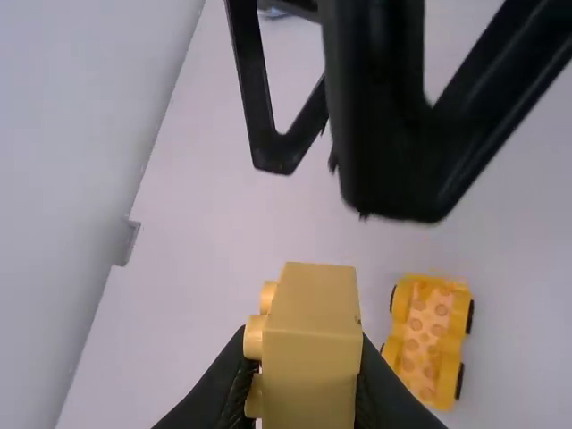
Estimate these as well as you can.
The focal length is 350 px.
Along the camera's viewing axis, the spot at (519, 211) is 28.7 centimeters out.
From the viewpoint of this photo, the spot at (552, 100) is 30.2 centimeters away.
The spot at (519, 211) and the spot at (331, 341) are 28.9 centimeters apart.
